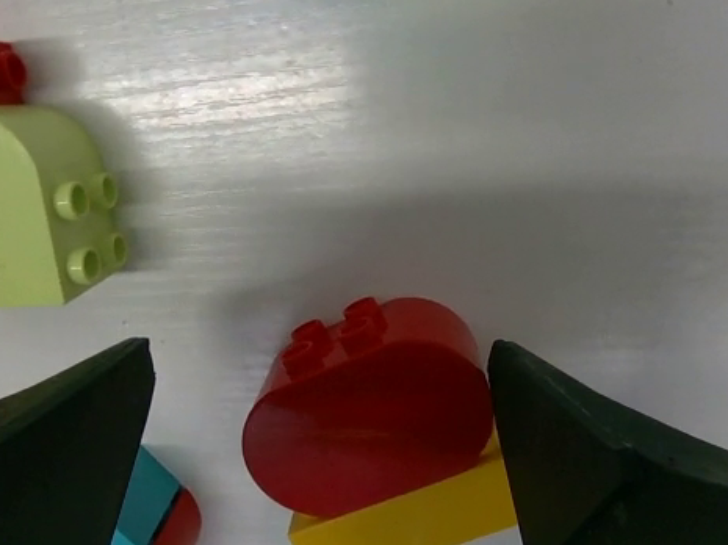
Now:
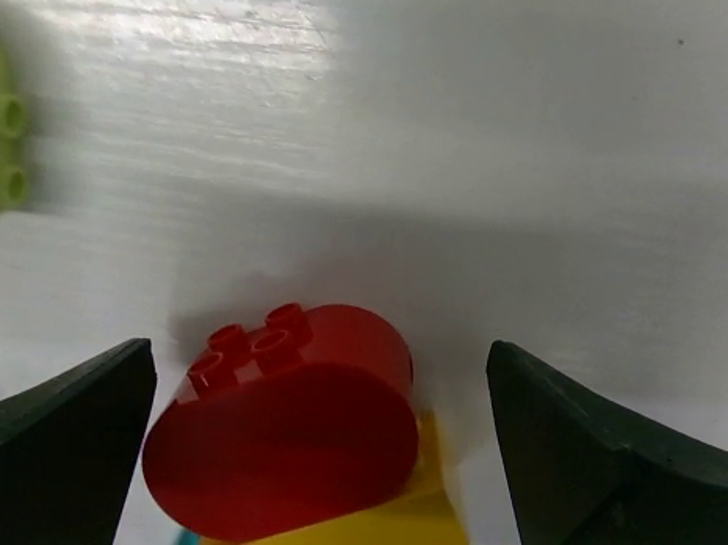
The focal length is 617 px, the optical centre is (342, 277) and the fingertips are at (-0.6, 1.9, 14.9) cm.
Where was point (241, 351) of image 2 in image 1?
[325, 342]
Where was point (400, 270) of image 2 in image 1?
[455, 258]
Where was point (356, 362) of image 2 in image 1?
[431, 338]
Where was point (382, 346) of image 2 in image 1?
[452, 326]
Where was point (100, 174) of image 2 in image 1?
[188, 225]
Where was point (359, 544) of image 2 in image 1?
[446, 510]
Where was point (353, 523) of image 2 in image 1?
[438, 491]
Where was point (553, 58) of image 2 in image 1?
[555, 42]
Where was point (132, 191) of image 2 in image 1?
[216, 234]
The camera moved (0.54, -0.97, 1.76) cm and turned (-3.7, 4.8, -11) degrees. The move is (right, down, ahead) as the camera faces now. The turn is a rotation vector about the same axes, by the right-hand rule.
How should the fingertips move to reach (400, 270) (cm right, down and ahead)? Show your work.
In image 1: (455, 258)
Lens distortion: small
Corrected for the turn = (455, 258) rotated by (3.7, -4.8, 11) degrees = (408, 236)
Disparity in y = 236 - 270 = -34 px
Pixels from centre = 236 - 277 = -41 px
Depth = (focal length * move down - pixels from centre * move ahead) / disparity = (617 * (-0.97) - (-41) * 1.76) / (-34) = (-598.49 - (-72.16)) / (-34) = -526.33 / (-34) = 15.5 cm
Right of the camera = (x - centre x) * depth / focal length = (400 - 342) * 15.5 / 617 = 1.5 cm
Down from the camera = (y - centre y) * depth / focal length = (270 - 277) * 15.5 / 617 = -0.2 cm
From the fingertips = (right, down, depth) - fingertips = (1.5, -0.2, 15.5) - (-0.6, 1.9, 14.9) = (2.1, -2.1, 0.6) cm
Between the fingers? no
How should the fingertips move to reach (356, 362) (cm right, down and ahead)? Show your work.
In image 1: (431, 338)
Lens distortion: small
Corrected for the turn = (431, 338) rotated by (3.7, -4.8, 11) degrees = (369, 309)
Disparity in y = 309 - 362 = -53 px
Pixels from centre = 309 - 277 = 32 px
Depth = (focal length * move down - pixels from centre * move ahead) / disparity = (617 * (-0.97) - 32 * 1.76) / (-53) = (-598.49 - 56.32) / (-53) = -654.81 / (-53) = 12.4 cm
Right of the camera = (x - centre x) * depth / focal length = (356 - 342) * 12.4 / 617 = 0.3 cm
Down from the camera = (y - centre y) * depth / focal length = (362 - 277) * 12.4 / 617 = 1.7 cm
From the fingertips = (right, down, depth) - fingertips = (0.3, 1.7, 12.4) - (-0.6, 1.9, 14.9) = (0.9, -0.2, -2.5) cm
Between the fingers? no
